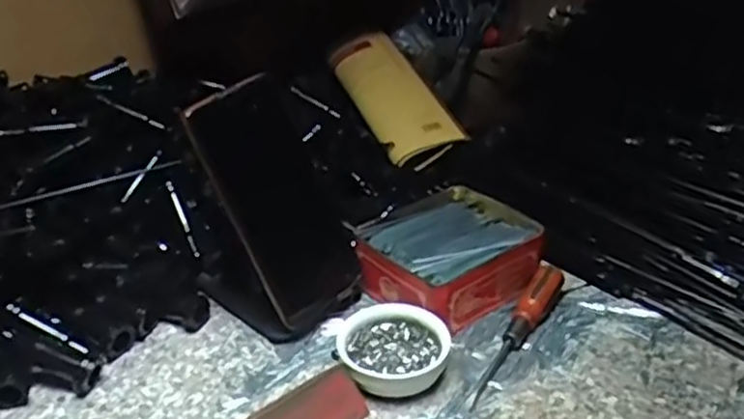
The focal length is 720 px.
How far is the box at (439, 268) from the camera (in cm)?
56.2
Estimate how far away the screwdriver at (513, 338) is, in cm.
49.7
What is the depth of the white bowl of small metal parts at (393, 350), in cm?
47.5
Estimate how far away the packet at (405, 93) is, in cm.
75.2
